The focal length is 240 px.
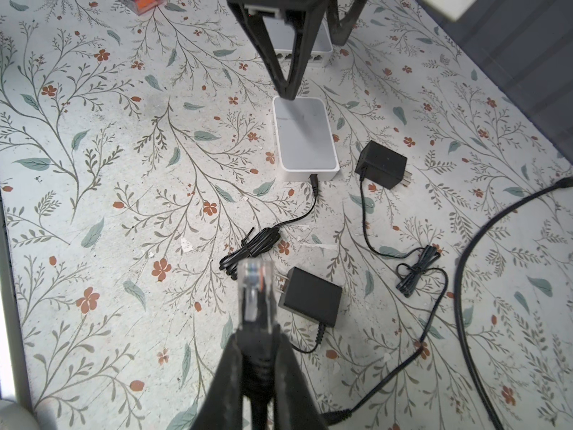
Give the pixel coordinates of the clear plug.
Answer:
[256, 286]

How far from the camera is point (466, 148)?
0.378 m

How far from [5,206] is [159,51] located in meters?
0.249

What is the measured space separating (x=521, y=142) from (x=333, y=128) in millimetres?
304

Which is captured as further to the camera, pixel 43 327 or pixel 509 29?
pixel 509 29

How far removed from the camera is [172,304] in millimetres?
212

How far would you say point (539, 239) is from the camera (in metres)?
0.348

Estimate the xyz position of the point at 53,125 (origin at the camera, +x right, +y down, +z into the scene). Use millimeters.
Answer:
(-259, -93, 238)

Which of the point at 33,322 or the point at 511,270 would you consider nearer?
the point at 33,322

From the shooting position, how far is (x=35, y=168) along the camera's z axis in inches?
8.61

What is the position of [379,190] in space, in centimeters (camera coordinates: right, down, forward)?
(11.3, -2.9, 31.5)

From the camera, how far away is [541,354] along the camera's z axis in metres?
0.288

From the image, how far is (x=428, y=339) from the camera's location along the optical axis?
0.862 ft

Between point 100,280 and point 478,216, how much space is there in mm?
435

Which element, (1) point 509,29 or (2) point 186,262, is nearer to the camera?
(2) point 186,262

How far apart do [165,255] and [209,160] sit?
0.111m

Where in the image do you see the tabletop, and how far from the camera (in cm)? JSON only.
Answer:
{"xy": [96, 167], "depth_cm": 23.4}

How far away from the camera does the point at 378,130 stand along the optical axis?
35.1 cm

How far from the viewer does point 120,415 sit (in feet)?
0.578
